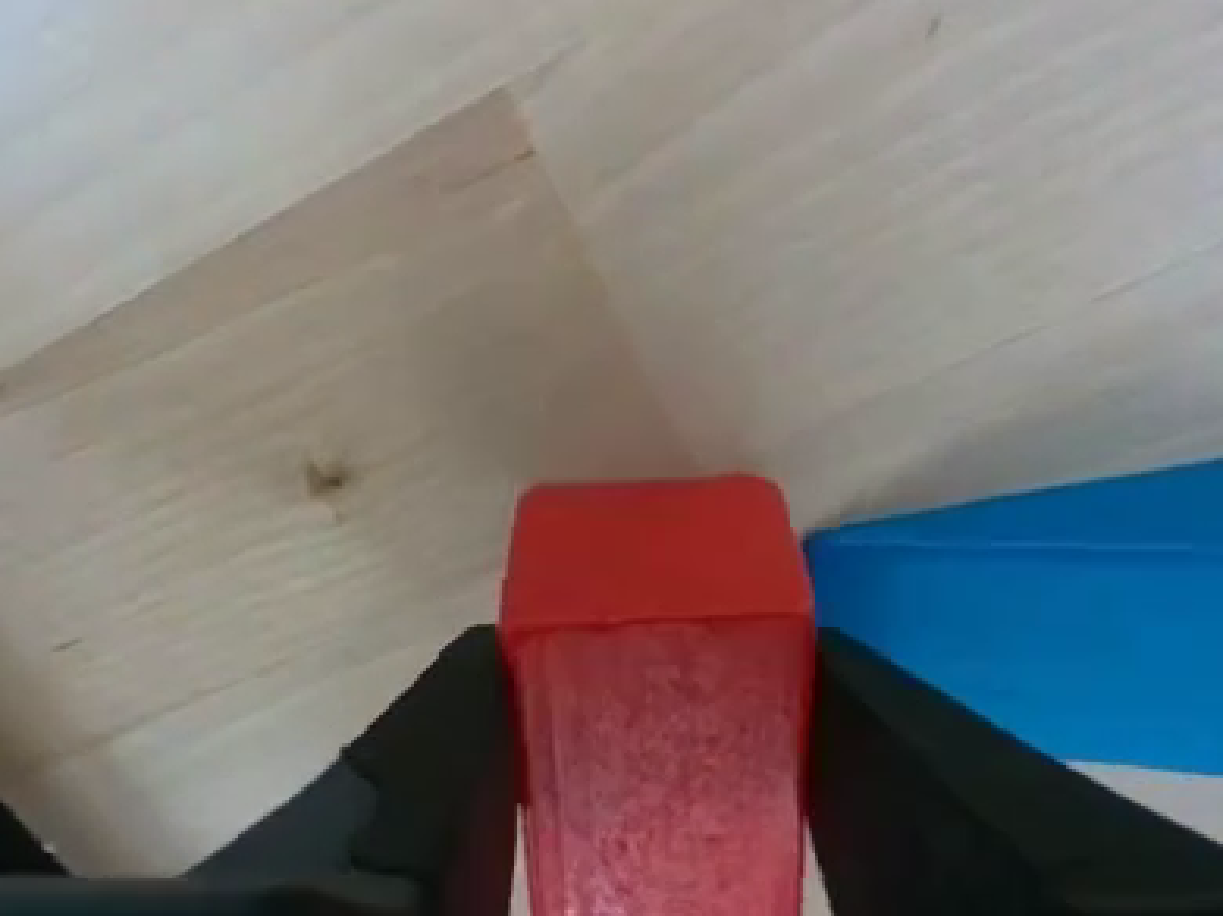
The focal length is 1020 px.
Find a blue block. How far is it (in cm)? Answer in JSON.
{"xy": [1177, 616], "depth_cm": 11.1}
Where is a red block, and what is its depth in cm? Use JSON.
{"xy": [653, 616], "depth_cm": 9.2}
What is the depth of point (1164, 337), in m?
0.12
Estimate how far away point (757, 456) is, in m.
0.13
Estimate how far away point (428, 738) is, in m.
0.08
